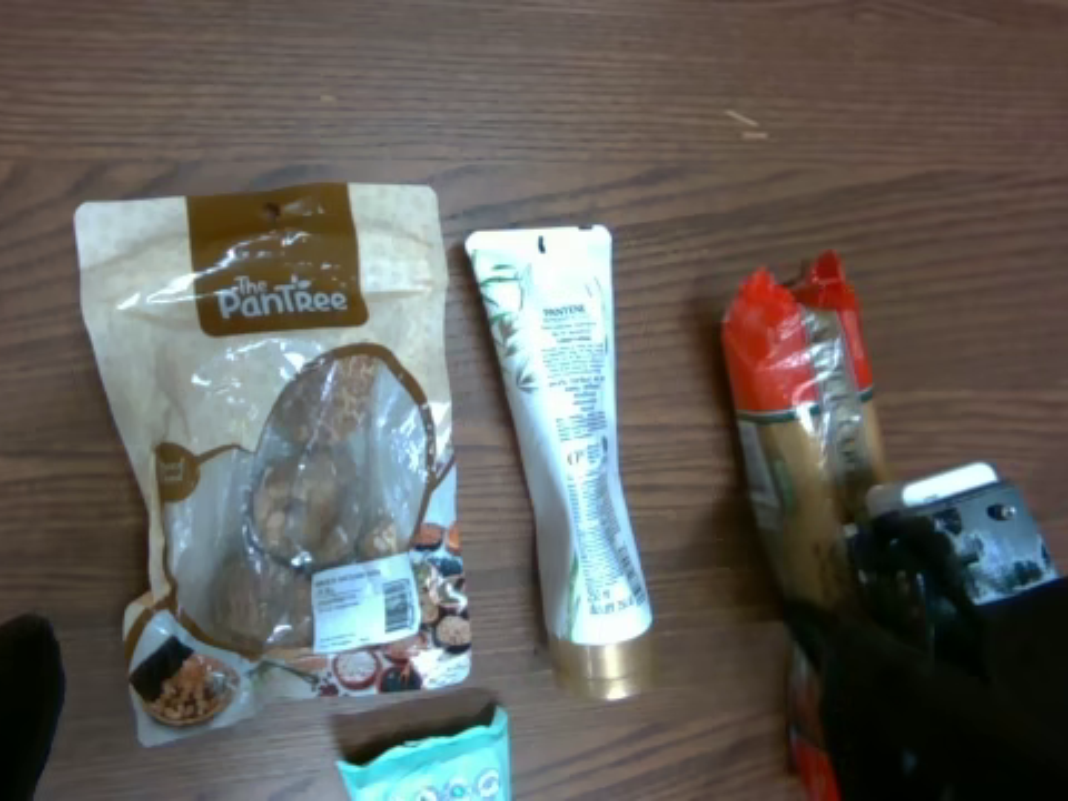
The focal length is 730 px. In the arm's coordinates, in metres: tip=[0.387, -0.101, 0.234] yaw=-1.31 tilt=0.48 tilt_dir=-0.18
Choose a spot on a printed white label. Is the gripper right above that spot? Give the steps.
Printed white label: pixel (366, 592)
Where the gripper would land: (319, 468)
Offset right in the image ≈ 0.020 m
Offset up in the image ≈ -0.056 m
Image right, in the arm's axes = (cos(yaw), sin(yaw)) = (cos(-1.31), sin(-1.31)) = (0.258, -0.966)
Image up, in the arm's axes = (-sin(yaw), cos(yaw)) = (0.966, 0.258)
Move = offset right × image right + offset up × image up = 0.020 × (0.258, -0.966) + (-0.056) × (0.966, 0.258) = (-0.049, -0.034) m
Goal = tip + move = (0.387, -0.101) + (-0.049, -0.034) = (0.338, -0.135) m
Distance to move = √((-0.049)² + (-0.034)²) = 0.060 m
Lined up (within 0.02 m)? 0.060 ≥ 0.02, so no
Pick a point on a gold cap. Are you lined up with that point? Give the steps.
Gold cap: pixel (601, 670)
Where the gripper would land: (319, 468)
Offset right in the image ≈ 0.118 m
Offset up in the image ≈ -0.087 m
Image right, in the arm's axes = (cos(yaw), sin(yaw)) = (cos(-1.31), sin(-1.31)) = (0.258, -0.966)
Image up, in the arm's axes = (-sin(yaw), cos(yaw)) = (0.966, 0.258)
Move = offset right × image right + offset up × image up = 0.118 × (0.258, -0.966) + (-0.087) × (0.966, 0.258) = (-0.054, -0.136) m
Goal = tip + move = (0.387, -0.101) + (-0.054, -0.136) = (0.333, -0.237) m
Distance to move = √((-0.054)² + (-0.136)²) = 0.146 m
Lined up (within 0.02 m)? 0.146 ≥ 0.02, so no
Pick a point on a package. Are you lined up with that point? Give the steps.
Package: pixel (265, 297)
Where the gripper would land: (319, 468)
Offset right in the image ≈ -0.023 m
Offset up in the image ≈ 0.070 m
Image right, in the arm's axes = (cos(yaw), sin(yaw)) = (cos(-1.31), sin(-1.31)) = (0.258, -0.966)
Image up, in the arm's axes = (-sin(yaw), cos(yaw)) = (0.966, 0.258)
Move = offset right × image right + offset up × image up = -0.023 × (0.258, -0.966) + 0.070 × (0.966, 0.258) = (0.062, 0.040) m
Goal = tip + move = (0.387, -0.101) + (0.062, 0.040) = (0.449, -0.061) m
Distance to move = √(0.062² + 0.040²) = 0.074 m
Lined up (within 0.02 m)? 0.074 ≥ 0.02, so no
